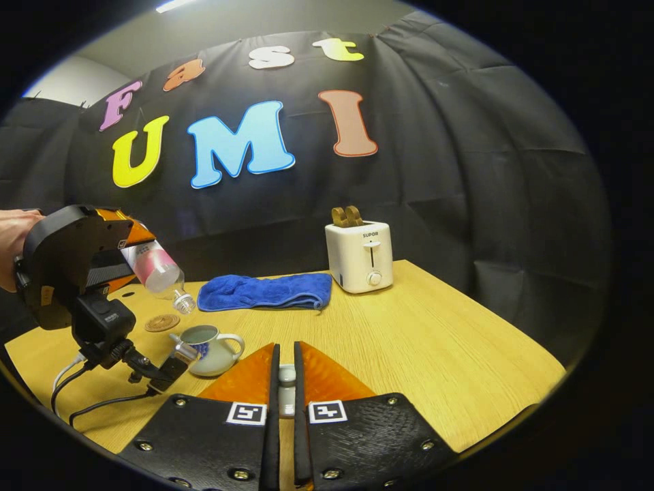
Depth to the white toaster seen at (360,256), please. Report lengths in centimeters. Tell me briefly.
44.8 centimeters from the camera.

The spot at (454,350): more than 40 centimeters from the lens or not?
No

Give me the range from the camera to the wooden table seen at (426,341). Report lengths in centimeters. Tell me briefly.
Estimated at 25.8 centimeters.

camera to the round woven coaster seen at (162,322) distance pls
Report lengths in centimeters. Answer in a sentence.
The depth is 34.9 centimeters.

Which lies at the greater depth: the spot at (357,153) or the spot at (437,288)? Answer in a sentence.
The spot at (357,153) lies farther out.

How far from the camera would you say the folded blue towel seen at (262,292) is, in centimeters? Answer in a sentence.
It's roughly 47.5 centimeters from the lens.

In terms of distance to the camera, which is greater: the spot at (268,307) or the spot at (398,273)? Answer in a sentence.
The spot at (398,273), it's more distant.

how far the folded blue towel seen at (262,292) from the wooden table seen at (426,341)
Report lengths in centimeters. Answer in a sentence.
The distance is about 36.8 centimeters.

